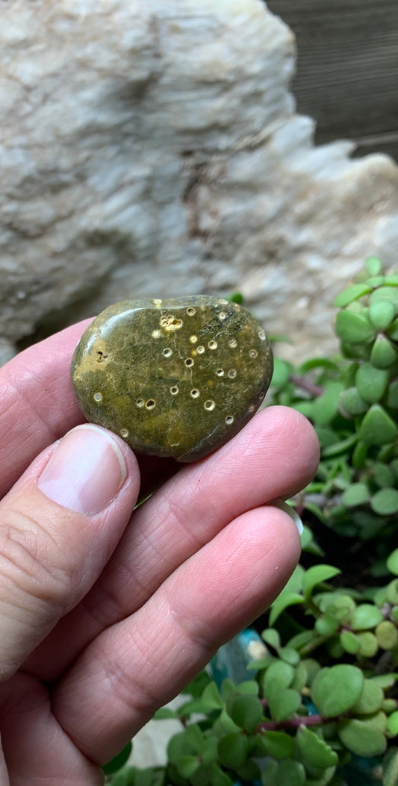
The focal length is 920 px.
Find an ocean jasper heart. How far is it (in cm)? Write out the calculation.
Pixel: (172, 372)
Edges: (72, 377), (271, 368)
Span in pixels = sqrt((271 - 72)^2 + (377 - 368)^2) = 199 px
True span: about 3.9 cm
Depth = focal length * true span / span in pixels = 920 * 3.9 / 199 = 18.0 cm
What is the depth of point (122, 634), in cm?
18.7
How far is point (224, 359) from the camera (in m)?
0.18
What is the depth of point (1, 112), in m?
0.26
